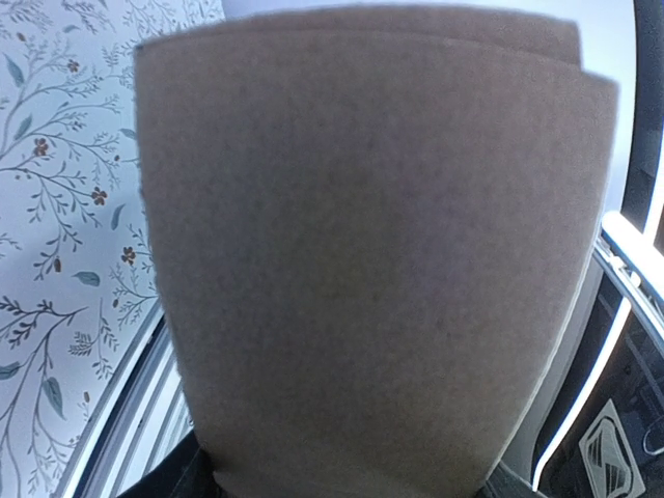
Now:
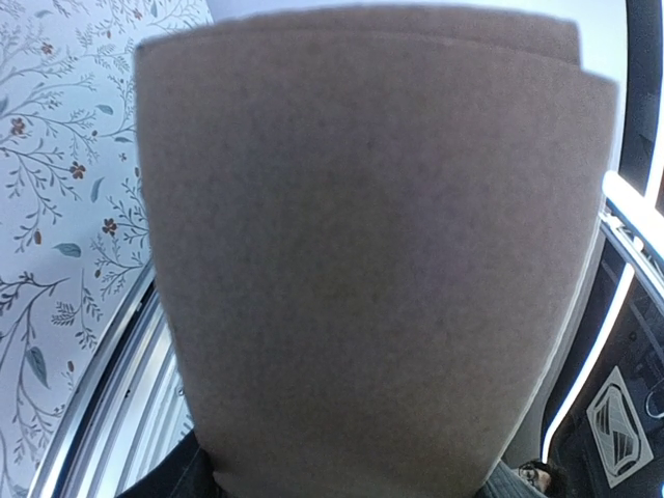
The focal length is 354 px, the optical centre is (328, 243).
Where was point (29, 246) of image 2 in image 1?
[49, 274]
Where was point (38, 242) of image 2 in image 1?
[58, 270]
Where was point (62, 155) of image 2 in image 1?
[84, 179]
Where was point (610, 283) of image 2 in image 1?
[607, 316]
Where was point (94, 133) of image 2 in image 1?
[117, 158]
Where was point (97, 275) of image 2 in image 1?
[114, 305]
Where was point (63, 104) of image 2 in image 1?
[87, 126]
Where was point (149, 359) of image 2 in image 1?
[162, 389]
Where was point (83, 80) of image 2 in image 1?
[107, 102]
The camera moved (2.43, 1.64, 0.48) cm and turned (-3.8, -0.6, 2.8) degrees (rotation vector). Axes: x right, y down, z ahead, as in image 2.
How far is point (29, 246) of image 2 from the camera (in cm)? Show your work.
Same point in image 1: (49, 274)
Lens distortion: too large to triangulate
Depth by eye ≈ 20.2 cm
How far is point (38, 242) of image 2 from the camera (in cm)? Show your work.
Same point in image 1: (58, 270)
Lens distortion: too large to triangulate
Depth by eye ≈ 21.2 cm
